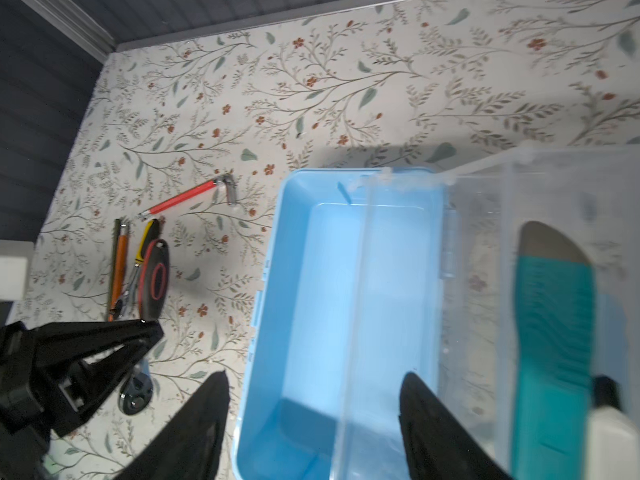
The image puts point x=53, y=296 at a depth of 47.5 centimeters.
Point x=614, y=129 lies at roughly 24.9 centimeters from the camera.
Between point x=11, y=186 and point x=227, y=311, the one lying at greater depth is point x=11, y=186.
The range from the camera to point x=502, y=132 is 28.1 centimeters.
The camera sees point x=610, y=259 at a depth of 23.2 centimeters.
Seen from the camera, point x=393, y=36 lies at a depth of 34.8 centimeters.
